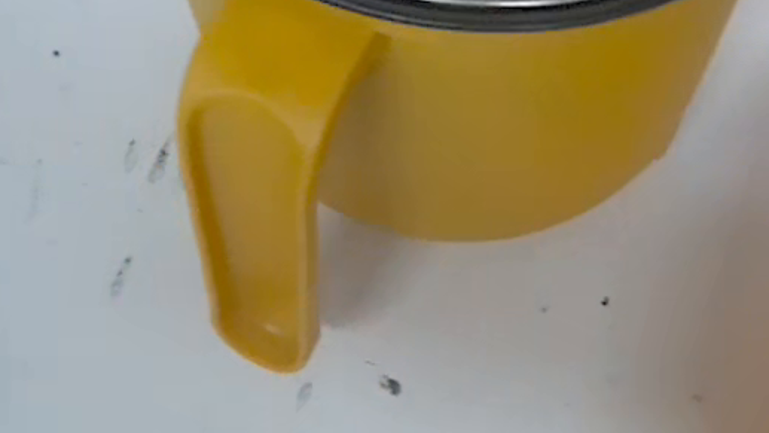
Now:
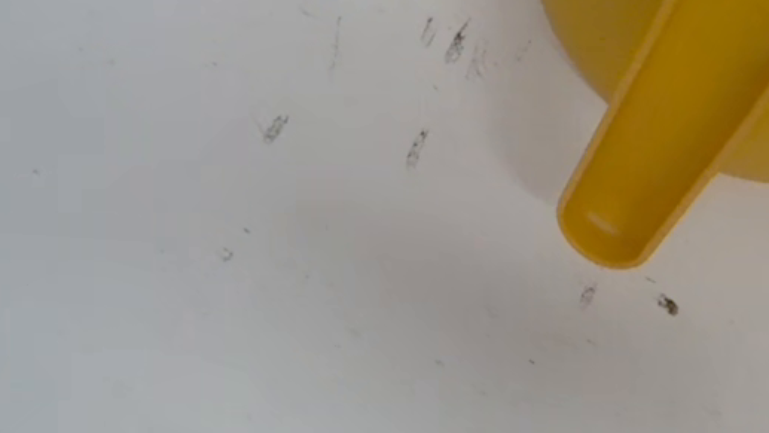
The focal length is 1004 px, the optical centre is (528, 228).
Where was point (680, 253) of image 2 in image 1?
[394, 330]
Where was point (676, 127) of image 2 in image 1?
[268, 237]
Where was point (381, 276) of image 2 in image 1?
[88, 415]
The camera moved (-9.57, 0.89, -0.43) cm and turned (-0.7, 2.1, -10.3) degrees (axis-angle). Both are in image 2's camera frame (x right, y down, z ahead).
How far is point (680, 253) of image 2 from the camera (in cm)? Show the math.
Same point in image 1: (394, 330)
Lens distortion: small
Without the rotation = (394, 330) rotated by (0.7, -2.1, 10.3) degrees = (342, 289)
Disparity in x = 342 - 680 = -338 px
Pixels from centre = 342 - 528 = -186 px
Depth = (focal length · move right - pixels from centre · move ahead) / disparity = (1004 · (-9.57) - (-186) · (-0.43)) / (-338) = (-9608.28 - 79.98) / (-338) = -9688.26 / (-338) = 28.7 cm
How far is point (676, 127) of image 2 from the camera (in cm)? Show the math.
Same point in image 1: (268, 237)
Lens distortion: small
Without the rotation = (268, 237) rotated by (0.7, -2.1, 10.3) degrees = (232, 174)
Disparity in x = 232 - 676 = -444 px
Pixels from centre = 232 - 528 = -296 px
Depth = (focal length · move right - pixels from centre · move ahead) / disparity = (1004 · (-9.57) - (-296) · (-0.43)) / (-444) = (-9608.28 - 127.28) / (-444) = -9735.56 / (-444) = 21.9 cm
